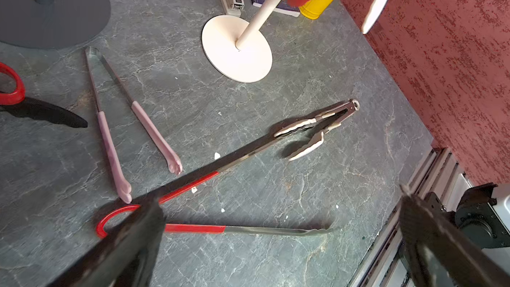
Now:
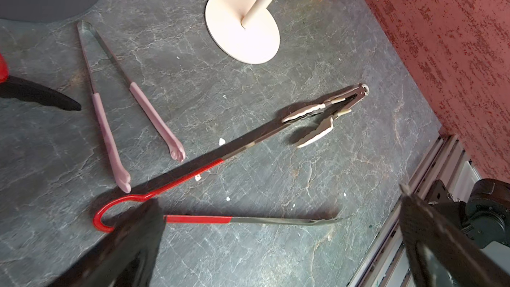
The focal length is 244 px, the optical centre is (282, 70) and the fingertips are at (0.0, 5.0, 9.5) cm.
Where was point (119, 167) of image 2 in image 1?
[121, 178]
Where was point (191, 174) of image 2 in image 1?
[187, 186]
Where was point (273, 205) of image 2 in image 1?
[266, 217]
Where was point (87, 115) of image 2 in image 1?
[92, 132]
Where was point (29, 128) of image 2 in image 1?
[39, 144]
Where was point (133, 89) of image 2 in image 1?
[135, 107]
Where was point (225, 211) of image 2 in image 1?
[220, 222]
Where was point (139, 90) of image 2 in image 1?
[141, 108]
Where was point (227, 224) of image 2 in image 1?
[222, 234]
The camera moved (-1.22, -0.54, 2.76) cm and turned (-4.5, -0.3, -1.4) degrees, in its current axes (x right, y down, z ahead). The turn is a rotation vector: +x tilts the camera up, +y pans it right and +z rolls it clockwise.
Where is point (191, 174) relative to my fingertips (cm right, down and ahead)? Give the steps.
Same point in image 1: (187, 186)
Lens distortion: small, but non-square pixels can throw off triangulation
Depth by eye ≈ 26.6 cm
Right of the camera ≈ -9.9 cm
Down from the camera ≈ 10.6 cm
From the fingertips = (right, down, depth) − fingertips = (-9.9, 10.6, 26.6) − (0.0, 5.0, 9.5) = (-9.9, 5.6, 17.1) cm
Would the fingertips close on that exact spot? no
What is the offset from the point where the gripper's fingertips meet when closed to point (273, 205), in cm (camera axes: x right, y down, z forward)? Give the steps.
Same point in image 1: (266, 217)
Lens distortion: small, but non-square pixels can throw off triangulation
Depth by eye ≈ 31.7 cm
Right of the camera ≈ -1.1 cm
Down from the camera ≈ 16.5 cm
From the fingertips = (right, down, depth) − fingertips = (-1.1, 16.5, 31.7) − (0.0, 5.0, 9.5) = (-1.1, 11.5, 22.2) cm
Would the fingertips close on that exact spot? no
